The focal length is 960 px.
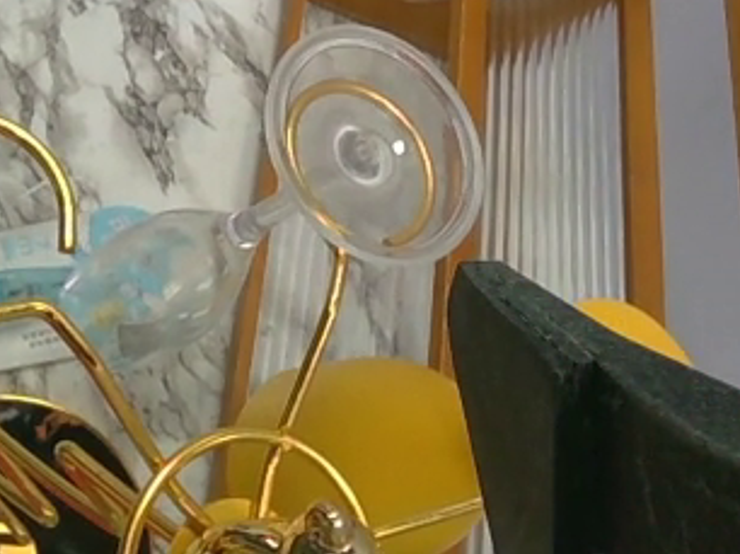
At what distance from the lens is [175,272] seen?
0.353m

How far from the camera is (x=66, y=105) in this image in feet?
1.753

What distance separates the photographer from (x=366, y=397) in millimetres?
343

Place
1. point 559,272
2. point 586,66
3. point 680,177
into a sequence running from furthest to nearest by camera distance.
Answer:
1. point 680,177
2. point 586,66
3. point 559,272

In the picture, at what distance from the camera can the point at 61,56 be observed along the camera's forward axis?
540 mm

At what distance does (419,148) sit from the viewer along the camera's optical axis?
27.2 centimetres

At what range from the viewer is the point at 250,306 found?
548 mm

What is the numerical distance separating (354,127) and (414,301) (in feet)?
1.265

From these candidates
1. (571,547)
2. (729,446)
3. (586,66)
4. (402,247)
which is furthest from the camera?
(586,66)

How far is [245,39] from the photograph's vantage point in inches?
24.34

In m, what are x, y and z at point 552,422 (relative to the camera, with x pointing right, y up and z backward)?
(0.019, -0.015, -0.109)

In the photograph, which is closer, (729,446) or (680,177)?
(729,446)

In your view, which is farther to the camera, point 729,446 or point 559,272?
point 559,272

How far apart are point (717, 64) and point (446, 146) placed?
1.334ft

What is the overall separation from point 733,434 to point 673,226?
552mm

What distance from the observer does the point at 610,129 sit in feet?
1.852

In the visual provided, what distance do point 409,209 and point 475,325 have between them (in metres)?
0.125

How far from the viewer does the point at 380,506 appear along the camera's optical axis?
1.066 feet

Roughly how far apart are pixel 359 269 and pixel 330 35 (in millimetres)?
374

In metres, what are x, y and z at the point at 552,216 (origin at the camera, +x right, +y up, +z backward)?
(0.097, 0.034, -0.529)

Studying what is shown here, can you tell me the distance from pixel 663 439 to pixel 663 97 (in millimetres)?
590

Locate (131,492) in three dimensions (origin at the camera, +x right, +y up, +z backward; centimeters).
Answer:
(-12.1, -10.9, -48.7)

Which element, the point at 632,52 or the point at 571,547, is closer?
the point at 571,547
